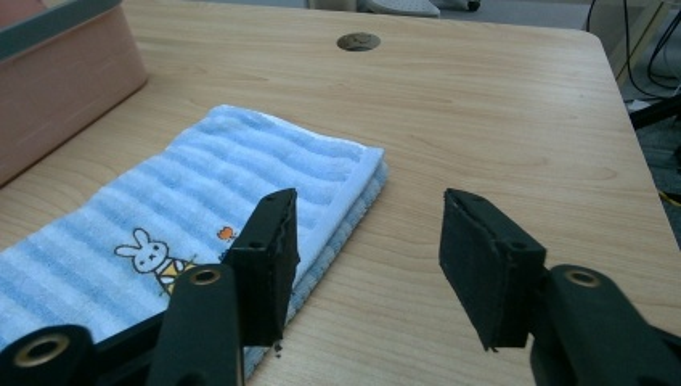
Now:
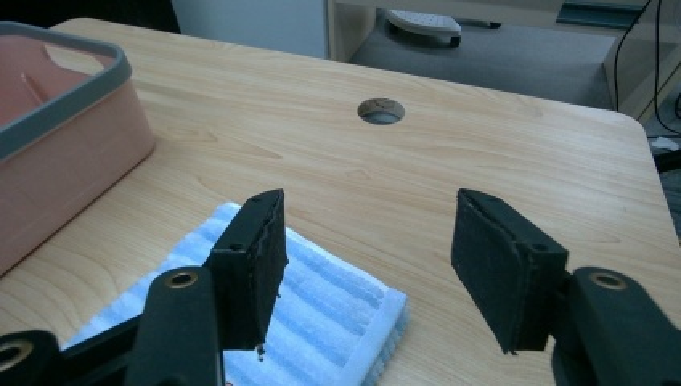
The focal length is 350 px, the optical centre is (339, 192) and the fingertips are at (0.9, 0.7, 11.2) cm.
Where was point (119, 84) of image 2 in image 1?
[112, 5]
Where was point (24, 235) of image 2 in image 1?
[32, 141]
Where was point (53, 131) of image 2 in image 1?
[54, 39]
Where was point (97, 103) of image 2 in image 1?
[92, 20]
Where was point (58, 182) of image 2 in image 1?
[60, 93]
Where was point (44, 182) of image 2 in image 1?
[47, 90]
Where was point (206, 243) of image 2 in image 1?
[201, 134]
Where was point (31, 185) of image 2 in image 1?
[36, 91]
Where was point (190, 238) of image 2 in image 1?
[185, 133]
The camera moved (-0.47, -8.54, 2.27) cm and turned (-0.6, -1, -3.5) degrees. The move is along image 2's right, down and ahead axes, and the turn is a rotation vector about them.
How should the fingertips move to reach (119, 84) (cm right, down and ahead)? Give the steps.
In image 1: (112, 5)
Lens distortion: small
Without the rotation = (112, 5) rotated by (0.6, 1, 3.5) degrees = (131, -11)
Parallax in y = -11 - 84 = -95 px
Pixels from centre = -11 - 192 = -203 px
Depth = (focal length * move down - pixels from centre * move ahead) / parallax = (350 * (-8.54) - (-203) * 2.27) / (-95) = (-2989 - (-460.81)) / (-95) = -2528.19 / (-95) = 26.6 cm
Right of the camera ~ -16.9 cm
Down from the camera ~ -8.3 cm
Offset = (right, down, depth) - fingertips = (-16.9, -8.3, 26.6) - (0.9, 0.7, 11.2) = (-17.8, -9.0, 15.4) cm
Between the fingers? no
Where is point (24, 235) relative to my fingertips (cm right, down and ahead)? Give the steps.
In image 1: (32, 141)
Lens distortion: small
Without the rotation = (32, 141) rotated by (0.6, 1, 3.5) degrees = (46, 120)
Parallax in y = 120 - 235 = -115 px
Pixels from centre = 120 - 192 = -72 px
Depth = (focal length * move down - pixels from centre * move ahead) / parallax = (350 * (-8.54) - (-72) * 2.27) / (-115) = (-2989 - (-163.44)) / (-115) = -2825.56 / (-115) = 24.6 cm
Right of the camera ~ -22.4 cm
Down from the camera ~ 3.1 cm
Offset = (right, down, depth) - fingertips = (-22.4, 3.1, 24.6) - (0.9, 0.7, 11.2) = (-23.3, 2.4, 13.4) cm
Between the fingers? no
